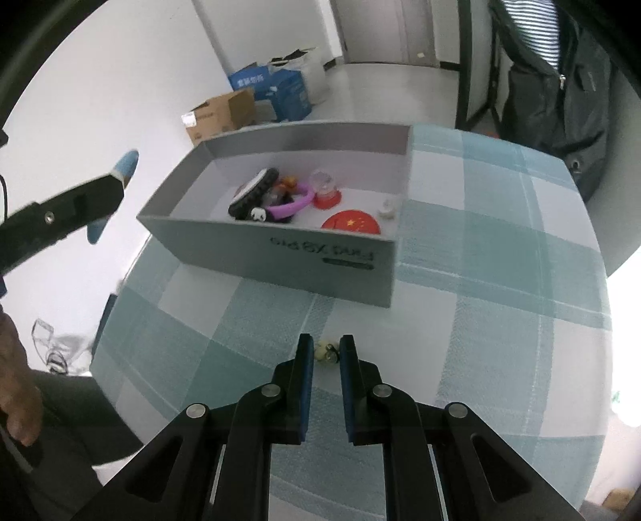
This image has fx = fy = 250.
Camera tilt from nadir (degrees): 35
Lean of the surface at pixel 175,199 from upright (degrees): 1
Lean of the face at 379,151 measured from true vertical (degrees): 4
